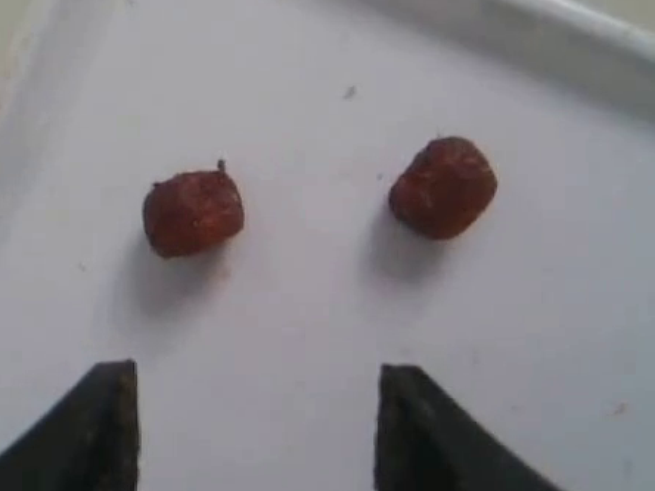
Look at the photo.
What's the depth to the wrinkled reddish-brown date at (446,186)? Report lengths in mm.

174 millimetres.

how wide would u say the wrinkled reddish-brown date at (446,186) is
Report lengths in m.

0.024 metres.

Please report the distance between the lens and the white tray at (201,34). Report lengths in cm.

20.2 centimetres.

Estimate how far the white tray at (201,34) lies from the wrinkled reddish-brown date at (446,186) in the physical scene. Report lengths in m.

0.080 metres.

